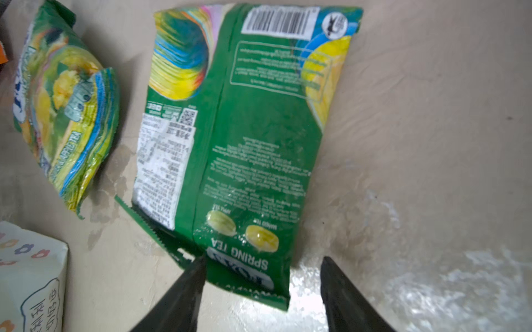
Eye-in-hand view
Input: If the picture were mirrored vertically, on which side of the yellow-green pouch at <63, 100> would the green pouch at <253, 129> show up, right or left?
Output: right
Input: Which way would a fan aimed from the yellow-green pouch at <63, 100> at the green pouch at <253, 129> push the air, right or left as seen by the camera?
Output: right
